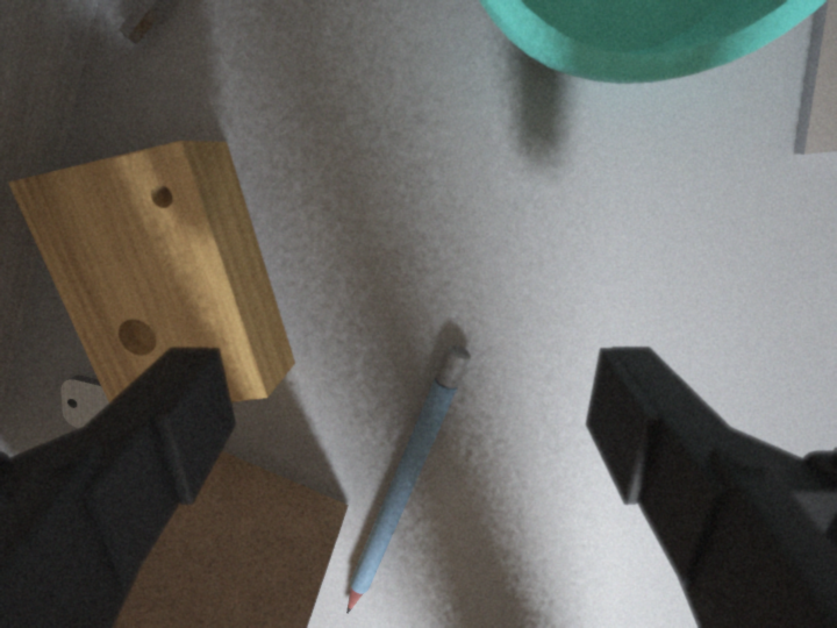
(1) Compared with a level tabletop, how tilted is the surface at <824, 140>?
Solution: About 0 deg.
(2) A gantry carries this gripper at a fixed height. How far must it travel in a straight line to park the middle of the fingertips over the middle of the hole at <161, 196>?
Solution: About 80 millimetres.
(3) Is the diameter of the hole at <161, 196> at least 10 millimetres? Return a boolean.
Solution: False
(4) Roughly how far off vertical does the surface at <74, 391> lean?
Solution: About 90 deg.
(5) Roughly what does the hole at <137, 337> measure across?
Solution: About 12 millimetres.
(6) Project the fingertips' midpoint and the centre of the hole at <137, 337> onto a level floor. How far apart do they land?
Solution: About 85 millimetres.
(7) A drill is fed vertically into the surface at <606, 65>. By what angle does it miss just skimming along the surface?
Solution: About 90 deg.
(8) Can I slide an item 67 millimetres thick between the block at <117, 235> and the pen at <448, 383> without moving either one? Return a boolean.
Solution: False
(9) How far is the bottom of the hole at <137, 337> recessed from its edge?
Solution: About 6 millimetres.
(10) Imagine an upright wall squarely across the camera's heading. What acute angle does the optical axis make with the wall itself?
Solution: About 20 deg.
